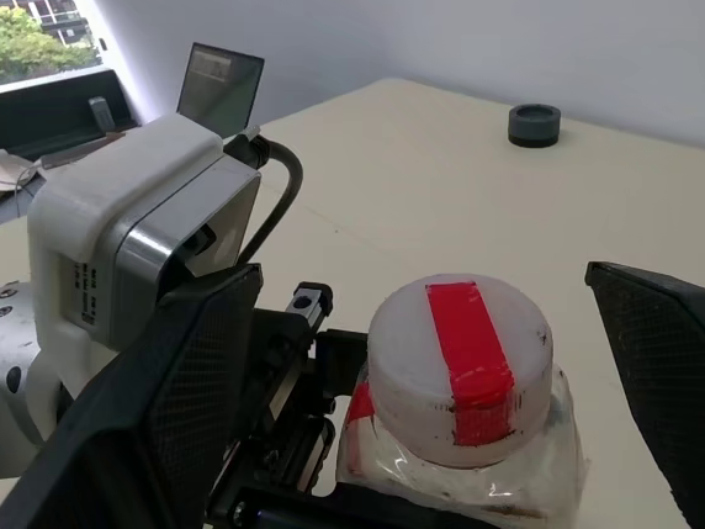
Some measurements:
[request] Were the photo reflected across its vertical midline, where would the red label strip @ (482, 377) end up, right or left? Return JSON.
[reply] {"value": "left"}
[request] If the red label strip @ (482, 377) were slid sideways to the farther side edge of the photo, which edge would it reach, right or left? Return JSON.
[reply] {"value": "left"}
